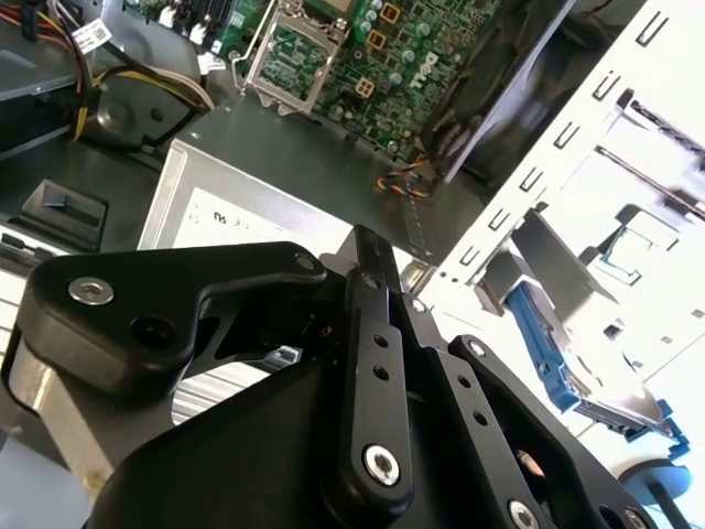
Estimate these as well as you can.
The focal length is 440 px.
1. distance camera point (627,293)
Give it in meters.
Around 0.416 m.
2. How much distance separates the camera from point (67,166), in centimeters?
Somewhere near 30.1 cm.
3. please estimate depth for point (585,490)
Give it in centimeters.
The camera is 7.8 cm from point (585,490).
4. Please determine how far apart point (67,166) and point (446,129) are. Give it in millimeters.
roughly 258 mm
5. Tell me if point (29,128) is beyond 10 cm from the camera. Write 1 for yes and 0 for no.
1
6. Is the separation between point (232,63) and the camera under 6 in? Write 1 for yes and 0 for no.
0
